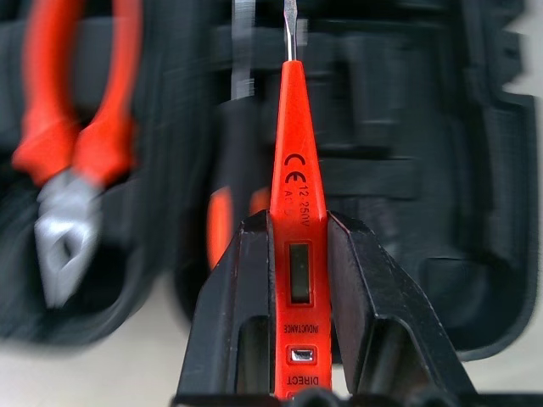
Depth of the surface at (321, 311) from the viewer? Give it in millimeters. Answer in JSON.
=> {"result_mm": 90}
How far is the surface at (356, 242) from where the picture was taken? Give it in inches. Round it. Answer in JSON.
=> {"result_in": 3}
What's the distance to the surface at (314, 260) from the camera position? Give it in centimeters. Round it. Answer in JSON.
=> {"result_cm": 9}
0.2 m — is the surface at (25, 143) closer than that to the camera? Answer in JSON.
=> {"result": true}
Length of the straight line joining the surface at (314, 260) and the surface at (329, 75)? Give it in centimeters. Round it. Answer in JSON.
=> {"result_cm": 9}
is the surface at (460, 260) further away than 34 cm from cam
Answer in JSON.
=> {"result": false}
